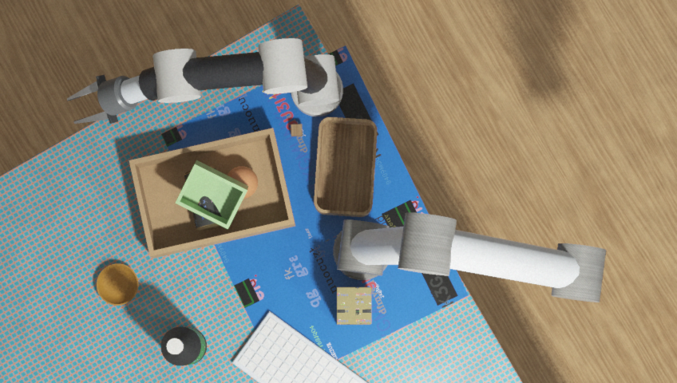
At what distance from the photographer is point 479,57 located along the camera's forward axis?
4462mm

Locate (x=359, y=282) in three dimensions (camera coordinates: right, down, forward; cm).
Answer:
(4.4, 18.7, 350.6)

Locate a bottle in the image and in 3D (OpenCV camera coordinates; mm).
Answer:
(184, 346), at (-293, 295, 3227)

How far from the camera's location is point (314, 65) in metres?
3.293

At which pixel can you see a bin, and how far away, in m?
(345, 167), 3.524 m

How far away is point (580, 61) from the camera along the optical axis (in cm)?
446.1

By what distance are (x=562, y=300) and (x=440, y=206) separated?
1.309ft

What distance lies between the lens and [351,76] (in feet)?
11.627

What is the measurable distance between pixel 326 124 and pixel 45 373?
77.2 centimetres

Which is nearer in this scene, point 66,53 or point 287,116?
point 287,116

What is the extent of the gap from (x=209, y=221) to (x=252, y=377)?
0.333m

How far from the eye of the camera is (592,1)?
4.475 meters

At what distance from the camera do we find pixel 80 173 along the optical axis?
3.526 metres

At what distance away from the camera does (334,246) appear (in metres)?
3.478

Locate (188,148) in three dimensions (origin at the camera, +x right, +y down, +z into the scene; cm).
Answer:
(-30.6, -8.7, 345.5)

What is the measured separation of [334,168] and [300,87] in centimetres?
39.0

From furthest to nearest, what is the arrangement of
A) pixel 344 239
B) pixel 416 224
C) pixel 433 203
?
pixel 433 203 → pixel 344 239 → pixel 416 224

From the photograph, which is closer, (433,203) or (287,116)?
(287,116)

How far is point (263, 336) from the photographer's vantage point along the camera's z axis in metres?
3.479
